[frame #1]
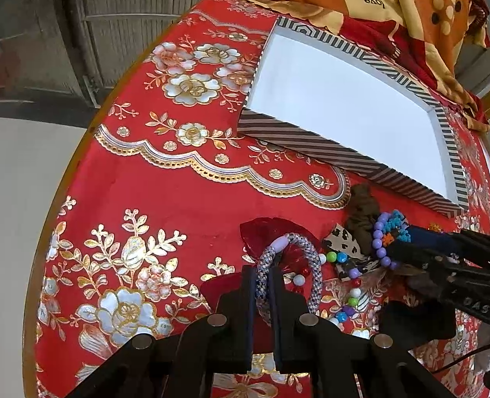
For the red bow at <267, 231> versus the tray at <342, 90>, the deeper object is the tray.
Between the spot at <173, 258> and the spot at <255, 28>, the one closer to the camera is the spot at <173, 258>.
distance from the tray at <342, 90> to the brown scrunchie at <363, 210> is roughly 18.6 cm
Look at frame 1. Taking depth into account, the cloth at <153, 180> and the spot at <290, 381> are 21.2 cm apart.
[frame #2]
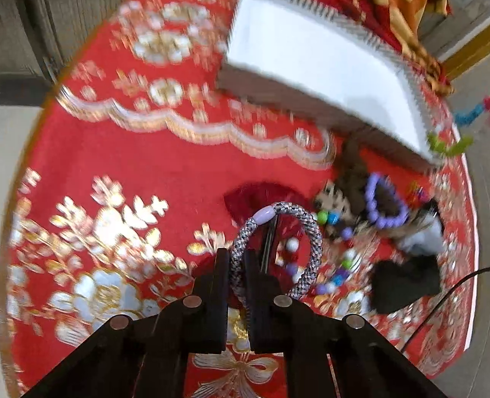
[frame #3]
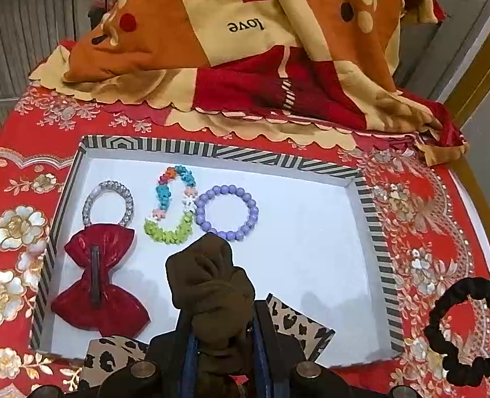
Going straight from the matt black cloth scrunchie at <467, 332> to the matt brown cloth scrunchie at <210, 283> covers 40.6 cm.
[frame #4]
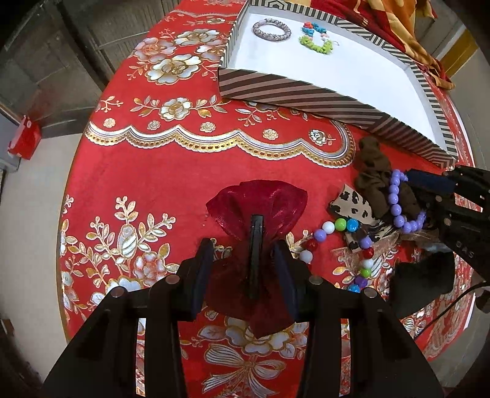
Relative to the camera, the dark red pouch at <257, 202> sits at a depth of 12.4 cm.
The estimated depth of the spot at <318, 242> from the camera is 12.7 cm.
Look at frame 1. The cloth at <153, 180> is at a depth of 20.2 cm.
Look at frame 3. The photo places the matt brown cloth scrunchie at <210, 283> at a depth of 11.4 cm.
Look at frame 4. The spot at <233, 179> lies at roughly 14.0 cm from the camera.
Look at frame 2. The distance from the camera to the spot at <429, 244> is 20.4 cm.
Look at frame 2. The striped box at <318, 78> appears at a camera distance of 24.6 cm.
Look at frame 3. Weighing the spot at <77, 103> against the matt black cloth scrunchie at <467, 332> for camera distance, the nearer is the matt black cloth scrunchie at <467, 332>.
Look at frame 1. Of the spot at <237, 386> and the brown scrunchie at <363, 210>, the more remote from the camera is the brown scrunchie at <363, 210>.
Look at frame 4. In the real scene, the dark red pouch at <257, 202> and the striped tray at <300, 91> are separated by 9.5 cm, point to point.
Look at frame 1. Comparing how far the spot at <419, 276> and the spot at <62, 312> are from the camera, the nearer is the spot at <62, 312>.
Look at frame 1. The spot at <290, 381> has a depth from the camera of 16.0 cm.
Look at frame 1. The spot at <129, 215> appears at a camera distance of 18.7 cm.
